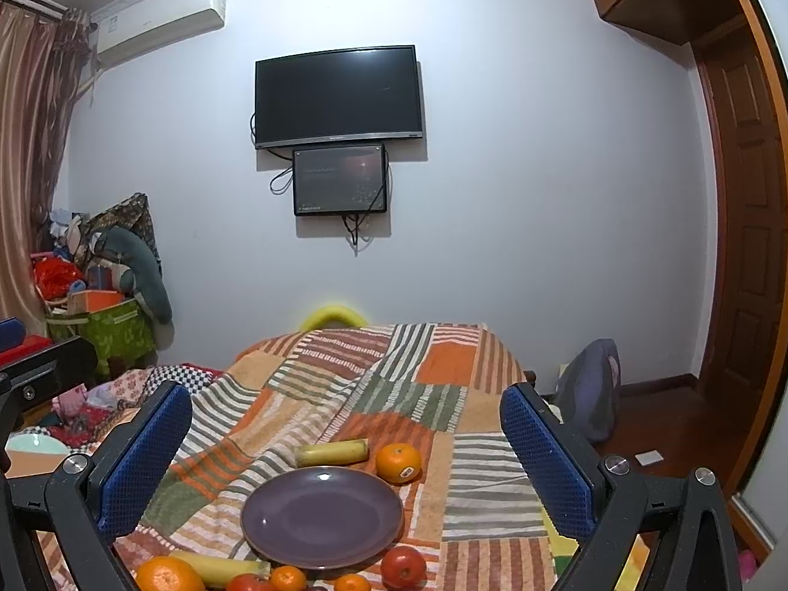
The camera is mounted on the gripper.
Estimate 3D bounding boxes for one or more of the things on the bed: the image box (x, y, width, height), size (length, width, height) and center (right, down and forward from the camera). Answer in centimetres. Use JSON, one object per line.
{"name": "red tomato", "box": [380, 545, 47, 46], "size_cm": [3.8, 3.6, 4.7], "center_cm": [1.8, 27.4, 28.8]}
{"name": "orange fruit", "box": [376, 443, 47, 41], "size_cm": [5.8, 3.8, 3.5], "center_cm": [1.2, 23.2, 46.6]}

